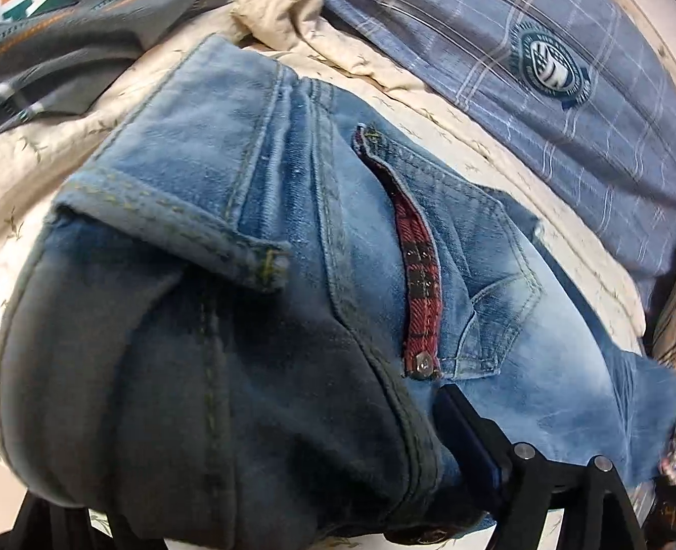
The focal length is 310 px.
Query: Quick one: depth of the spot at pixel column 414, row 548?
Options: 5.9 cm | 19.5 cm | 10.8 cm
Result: 10.8 cm
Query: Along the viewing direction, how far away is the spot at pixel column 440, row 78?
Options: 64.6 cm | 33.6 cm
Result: 33.6 cm
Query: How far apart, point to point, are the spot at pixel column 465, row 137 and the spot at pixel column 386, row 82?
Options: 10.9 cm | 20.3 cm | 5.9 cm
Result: 10.9 cm
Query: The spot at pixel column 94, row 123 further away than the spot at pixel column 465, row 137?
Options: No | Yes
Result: No
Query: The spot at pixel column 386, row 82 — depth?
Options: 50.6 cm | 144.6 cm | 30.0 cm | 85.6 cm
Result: 30.0 cm
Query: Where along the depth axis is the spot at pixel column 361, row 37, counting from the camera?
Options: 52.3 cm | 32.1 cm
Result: 32.1 cm
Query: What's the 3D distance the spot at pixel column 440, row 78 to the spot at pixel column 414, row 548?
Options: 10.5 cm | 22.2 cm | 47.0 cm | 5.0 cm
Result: 47.0 cm
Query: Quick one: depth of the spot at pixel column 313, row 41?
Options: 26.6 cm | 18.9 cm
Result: 26.6 cm
